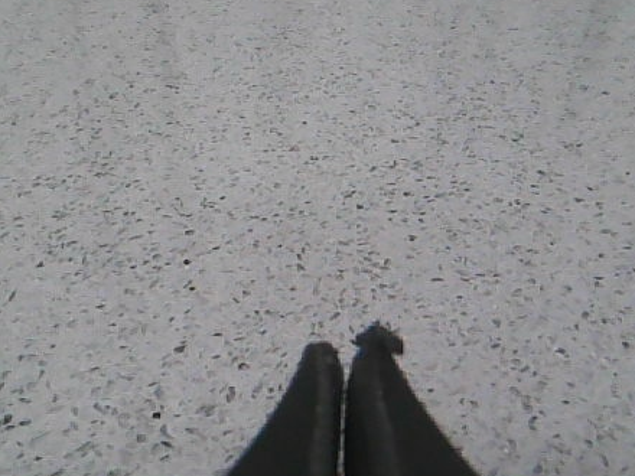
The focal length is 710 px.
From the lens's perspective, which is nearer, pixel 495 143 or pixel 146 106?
pixel 495 143

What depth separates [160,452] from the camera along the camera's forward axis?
0.157 meters

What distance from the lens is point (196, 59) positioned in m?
0.312

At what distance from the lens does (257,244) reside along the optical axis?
0.211 metres

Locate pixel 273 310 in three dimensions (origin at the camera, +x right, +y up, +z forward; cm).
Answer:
(-1.2, -1.9, 18.9)

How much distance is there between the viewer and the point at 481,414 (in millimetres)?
163

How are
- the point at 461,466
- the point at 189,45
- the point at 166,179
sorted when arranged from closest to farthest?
the point at 461,466, the point at 166,179, the point at 189,45

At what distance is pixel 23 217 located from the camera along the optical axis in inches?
8.78

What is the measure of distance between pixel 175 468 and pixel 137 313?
0.048 m

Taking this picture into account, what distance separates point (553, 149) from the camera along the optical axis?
0.823ft

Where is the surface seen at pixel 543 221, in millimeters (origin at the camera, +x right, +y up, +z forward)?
(70, 5, 218)

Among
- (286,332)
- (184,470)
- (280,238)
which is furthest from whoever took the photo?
(280,238)

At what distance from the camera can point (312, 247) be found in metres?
0.210

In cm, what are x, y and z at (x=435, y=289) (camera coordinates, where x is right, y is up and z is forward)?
(3.2, -1.4, 19.5)

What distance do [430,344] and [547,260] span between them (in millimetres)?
49

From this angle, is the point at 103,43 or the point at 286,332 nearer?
the point at 286,332

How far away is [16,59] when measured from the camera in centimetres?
31.4

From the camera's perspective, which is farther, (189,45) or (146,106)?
(189,45)

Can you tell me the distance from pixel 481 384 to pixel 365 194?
81 mm

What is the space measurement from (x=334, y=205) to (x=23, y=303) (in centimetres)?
9.3

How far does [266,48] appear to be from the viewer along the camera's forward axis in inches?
12.71

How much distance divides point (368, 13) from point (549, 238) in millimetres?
190

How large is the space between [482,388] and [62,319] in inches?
4.21
